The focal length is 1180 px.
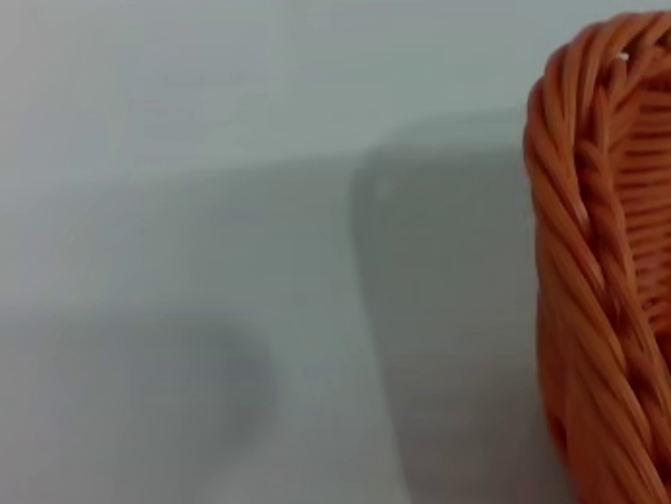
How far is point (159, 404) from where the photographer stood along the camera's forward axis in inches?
13.30

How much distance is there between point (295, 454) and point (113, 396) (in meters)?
0.054

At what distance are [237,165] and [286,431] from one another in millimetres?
89

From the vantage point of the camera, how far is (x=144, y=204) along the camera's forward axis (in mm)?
367

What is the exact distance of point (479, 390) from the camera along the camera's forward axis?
1.162 ft

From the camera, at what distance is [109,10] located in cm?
39.7

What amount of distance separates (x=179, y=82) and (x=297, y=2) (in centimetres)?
5.3

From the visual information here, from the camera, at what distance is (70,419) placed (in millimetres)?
332

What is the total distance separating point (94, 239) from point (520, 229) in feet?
0.442

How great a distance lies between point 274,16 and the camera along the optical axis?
15.96 inches

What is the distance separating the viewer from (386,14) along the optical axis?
0.413 metres

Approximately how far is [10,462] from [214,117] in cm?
12.7

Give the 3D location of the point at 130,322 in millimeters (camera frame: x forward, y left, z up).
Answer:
(348, 60, -21)

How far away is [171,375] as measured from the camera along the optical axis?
342mm

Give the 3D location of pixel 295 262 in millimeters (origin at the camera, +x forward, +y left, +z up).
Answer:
(364, 12, -3)

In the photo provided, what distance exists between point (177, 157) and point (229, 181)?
0.71 inches

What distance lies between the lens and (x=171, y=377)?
1.122 ft

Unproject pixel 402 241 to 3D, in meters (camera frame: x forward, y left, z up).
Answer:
(0.373, -0.021, 0.003)
